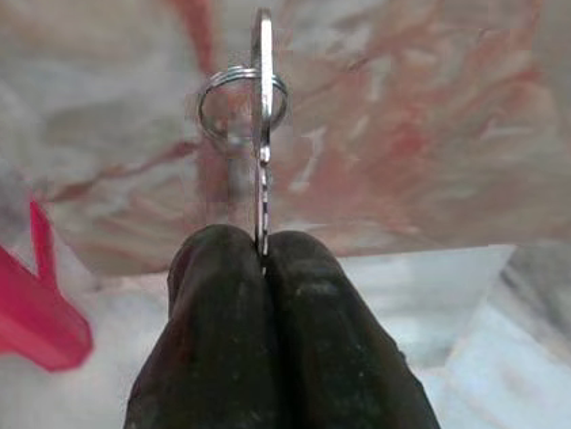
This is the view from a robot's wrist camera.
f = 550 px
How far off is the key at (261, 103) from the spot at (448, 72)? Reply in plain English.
Just about 22.8 centimetres.
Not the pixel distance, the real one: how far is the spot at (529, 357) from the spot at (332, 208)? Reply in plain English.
About 46.4 centimetres, straight-line.
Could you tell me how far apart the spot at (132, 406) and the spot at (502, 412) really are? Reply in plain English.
74.8 centimetres or so.
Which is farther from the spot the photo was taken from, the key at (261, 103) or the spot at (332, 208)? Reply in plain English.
That's the spot at (332, 208).
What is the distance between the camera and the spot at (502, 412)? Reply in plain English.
Approximately 71.2 centimetres.
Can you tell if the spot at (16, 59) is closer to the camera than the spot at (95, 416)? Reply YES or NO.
YES
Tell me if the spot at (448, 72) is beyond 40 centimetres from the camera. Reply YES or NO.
NO
